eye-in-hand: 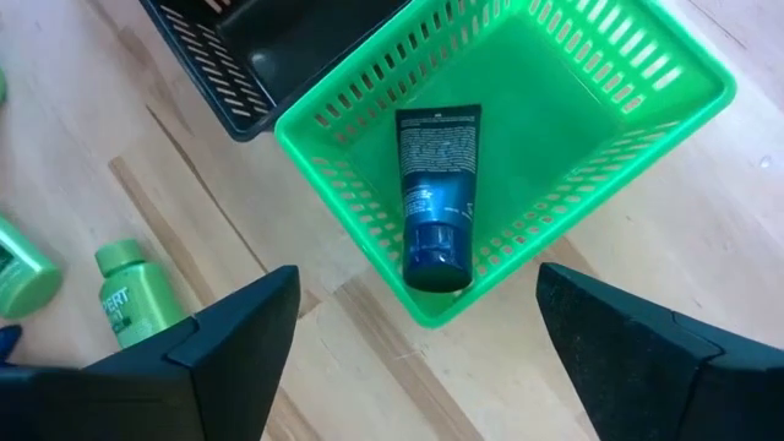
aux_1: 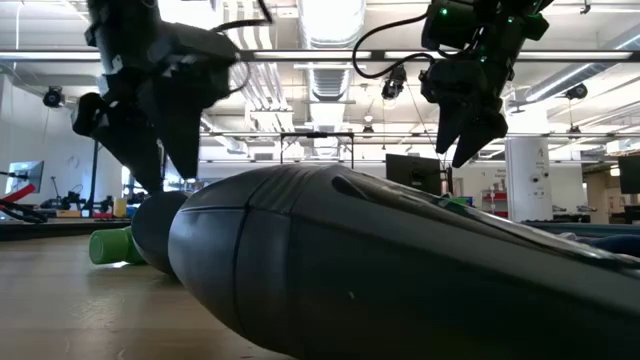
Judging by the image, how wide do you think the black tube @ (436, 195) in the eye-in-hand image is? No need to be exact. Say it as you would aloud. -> Three centimetres.
